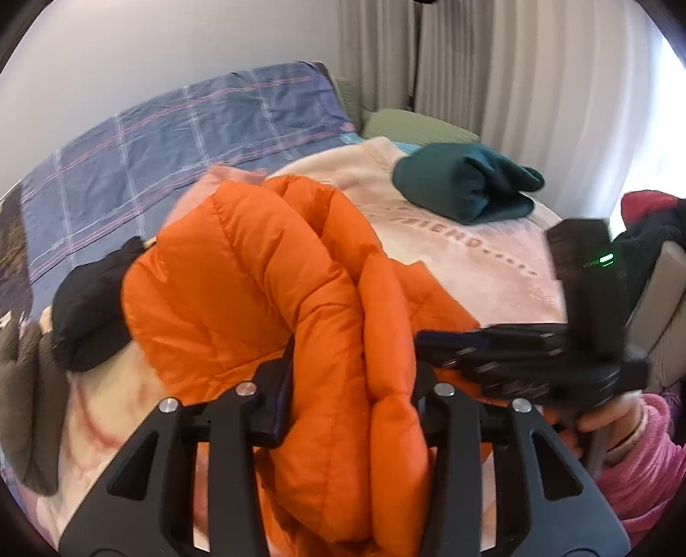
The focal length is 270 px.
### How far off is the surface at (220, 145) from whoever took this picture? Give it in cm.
83.8 cm

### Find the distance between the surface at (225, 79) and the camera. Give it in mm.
790 mm

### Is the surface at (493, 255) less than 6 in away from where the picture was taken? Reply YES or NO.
NO

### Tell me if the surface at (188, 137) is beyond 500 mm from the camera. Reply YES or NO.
YES

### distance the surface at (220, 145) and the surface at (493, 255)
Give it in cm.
97.1 cm

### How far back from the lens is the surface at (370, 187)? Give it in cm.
71.4 cm

